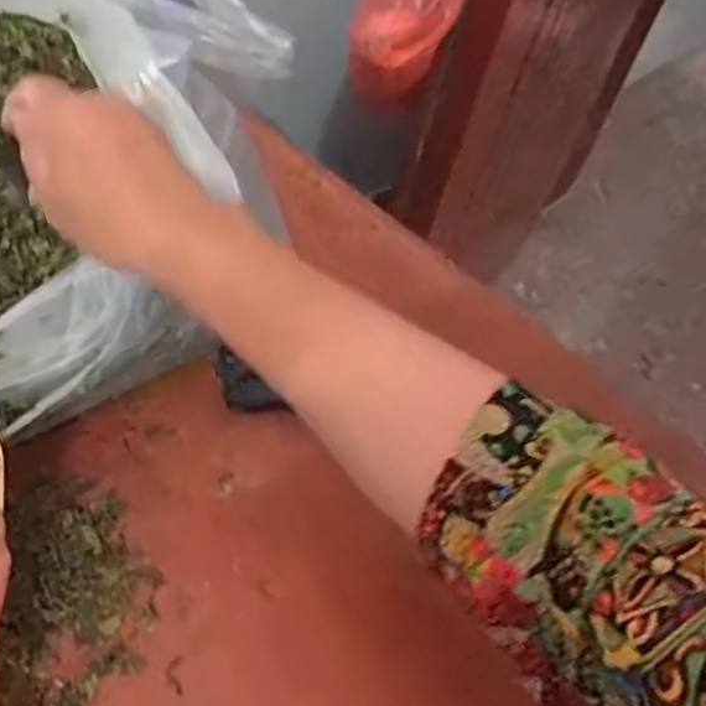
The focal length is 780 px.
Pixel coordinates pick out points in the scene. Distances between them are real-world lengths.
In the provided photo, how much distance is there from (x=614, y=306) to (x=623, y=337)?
6.1 centimetres

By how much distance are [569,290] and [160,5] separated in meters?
1.210

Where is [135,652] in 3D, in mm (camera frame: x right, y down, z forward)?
(-107, 145, 382)

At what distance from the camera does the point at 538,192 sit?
160.2 centimetres

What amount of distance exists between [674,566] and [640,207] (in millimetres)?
1598

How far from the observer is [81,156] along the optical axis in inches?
13.54

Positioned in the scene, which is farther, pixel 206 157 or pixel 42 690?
pixel 206 157

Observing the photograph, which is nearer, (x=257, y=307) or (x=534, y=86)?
(x=257, y=307)

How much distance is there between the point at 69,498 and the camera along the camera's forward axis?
0.413 metres

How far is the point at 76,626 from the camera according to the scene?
380 millimetres

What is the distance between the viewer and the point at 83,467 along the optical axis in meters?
0.426

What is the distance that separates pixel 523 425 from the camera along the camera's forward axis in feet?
1.096

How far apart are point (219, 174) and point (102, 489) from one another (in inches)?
7.41

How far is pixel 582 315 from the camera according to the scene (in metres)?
1.653

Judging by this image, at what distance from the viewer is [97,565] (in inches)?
15.68

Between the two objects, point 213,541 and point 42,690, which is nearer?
point 42,690

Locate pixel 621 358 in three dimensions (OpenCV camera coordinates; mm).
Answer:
(509, 4, 1638)

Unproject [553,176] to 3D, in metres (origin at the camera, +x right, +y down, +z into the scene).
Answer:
(0.386, -0.355, 1.612)

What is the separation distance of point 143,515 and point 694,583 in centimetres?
26.3

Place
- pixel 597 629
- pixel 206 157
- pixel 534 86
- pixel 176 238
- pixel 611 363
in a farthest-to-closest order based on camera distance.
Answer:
pixel 611 363 > pixel 534 86 > pixel 206 157 > pixel 176 238 > pixel 597 629

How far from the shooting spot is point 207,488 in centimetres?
43.6

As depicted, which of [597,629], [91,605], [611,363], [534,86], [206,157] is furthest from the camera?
[611,363]

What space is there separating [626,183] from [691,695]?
64.19 inches
